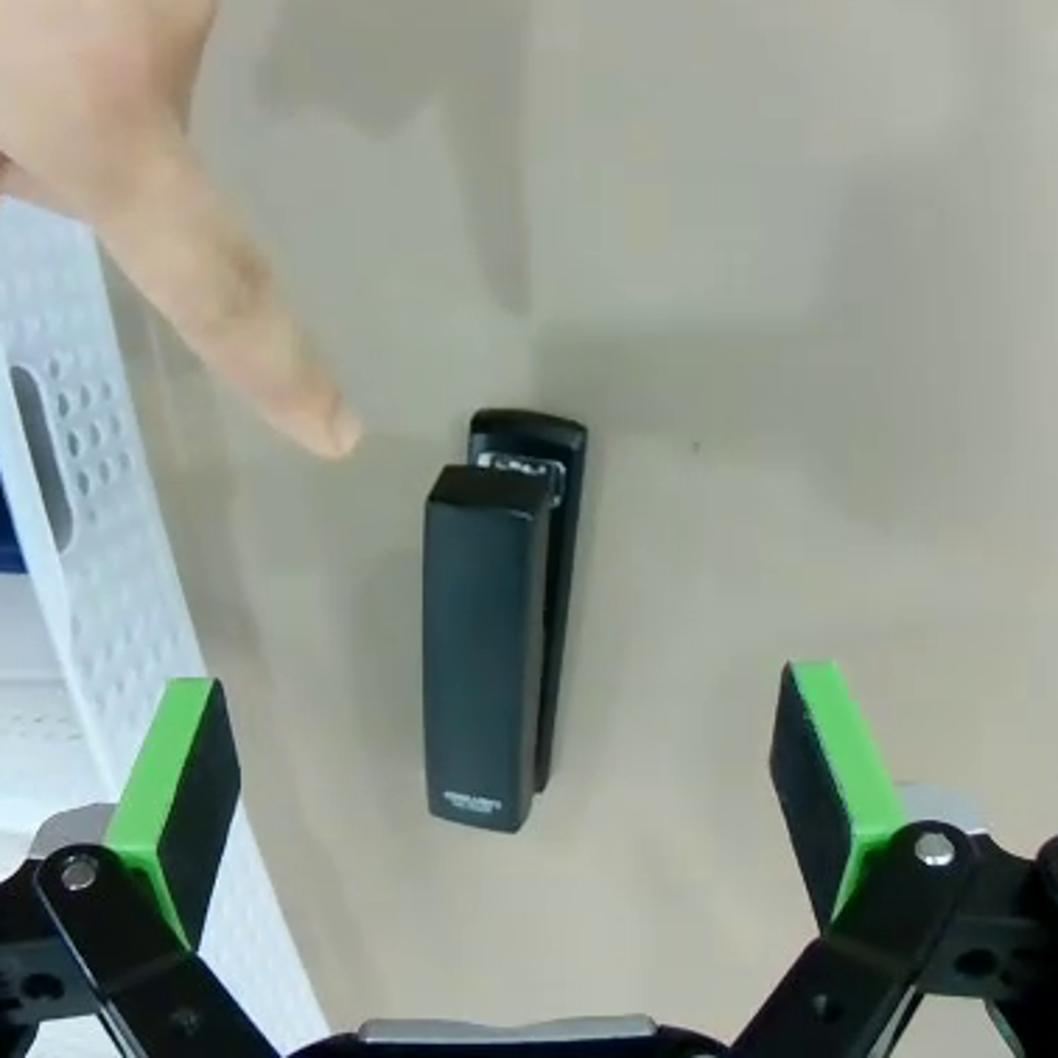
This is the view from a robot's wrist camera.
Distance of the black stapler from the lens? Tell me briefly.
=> I'd estimate 23.7 cm.
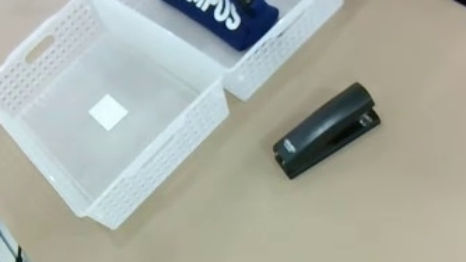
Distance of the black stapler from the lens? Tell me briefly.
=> I'd estimate 49.3 cm.
